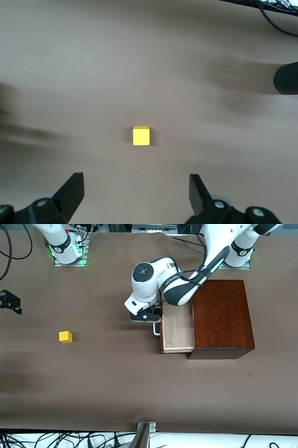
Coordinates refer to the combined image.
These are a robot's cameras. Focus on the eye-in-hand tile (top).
fingertip distance (the block located at (141, 136)): 15 inches
